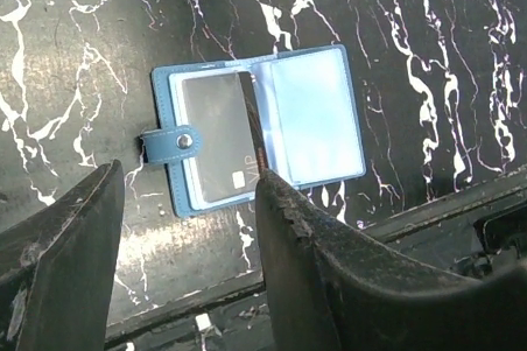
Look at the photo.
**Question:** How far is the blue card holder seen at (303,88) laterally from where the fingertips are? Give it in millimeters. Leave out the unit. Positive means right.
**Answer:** 83

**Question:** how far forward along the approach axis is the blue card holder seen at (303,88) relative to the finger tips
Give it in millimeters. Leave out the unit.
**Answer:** 171

